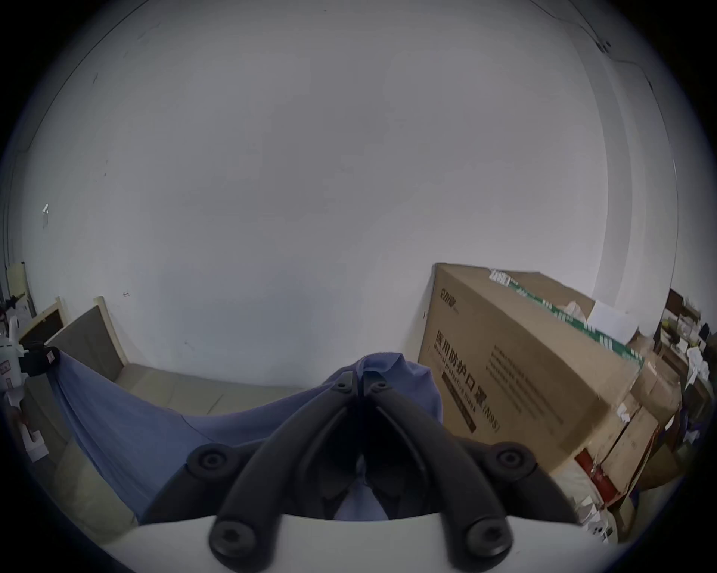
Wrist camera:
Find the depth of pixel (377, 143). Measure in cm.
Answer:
about 50.9 cm
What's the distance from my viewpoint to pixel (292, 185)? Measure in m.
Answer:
about 0.528 m
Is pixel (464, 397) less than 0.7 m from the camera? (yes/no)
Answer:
yes
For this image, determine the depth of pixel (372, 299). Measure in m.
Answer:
about 0.679 m
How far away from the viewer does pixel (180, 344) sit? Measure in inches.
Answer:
about 25.7 in
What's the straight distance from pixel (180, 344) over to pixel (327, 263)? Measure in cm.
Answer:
about 70.9 cm
